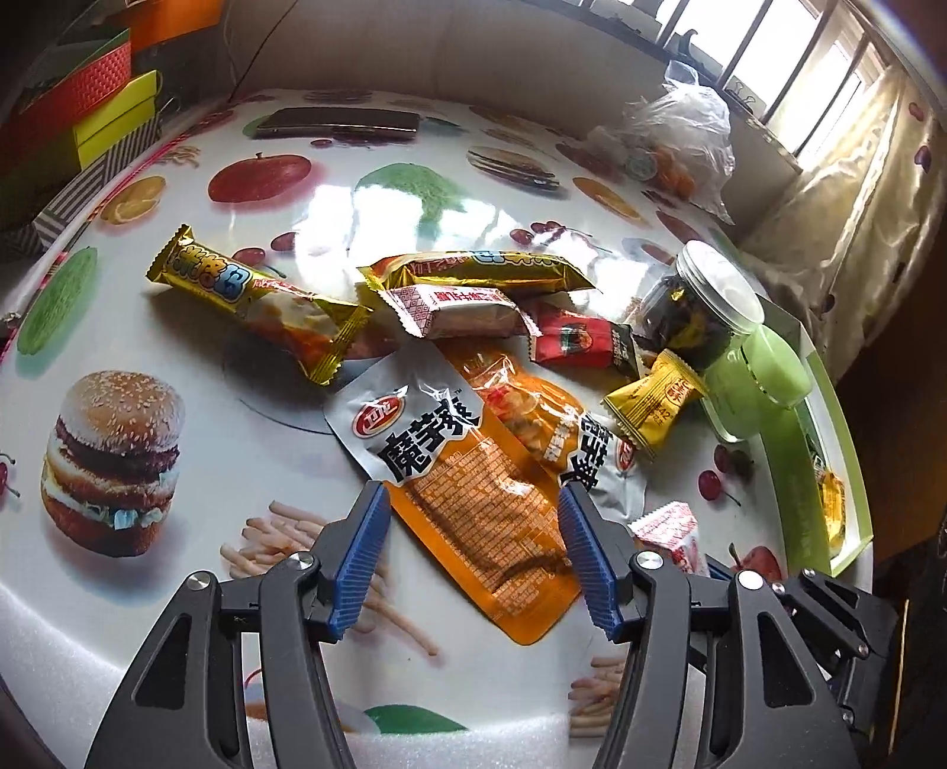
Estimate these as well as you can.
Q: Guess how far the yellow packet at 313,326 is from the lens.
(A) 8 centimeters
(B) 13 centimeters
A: (B)
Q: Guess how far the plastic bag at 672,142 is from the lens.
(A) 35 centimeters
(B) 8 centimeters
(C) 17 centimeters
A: (A)
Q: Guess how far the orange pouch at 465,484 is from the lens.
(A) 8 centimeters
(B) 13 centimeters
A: (B)
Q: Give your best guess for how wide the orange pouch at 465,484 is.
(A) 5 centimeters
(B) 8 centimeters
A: (A)
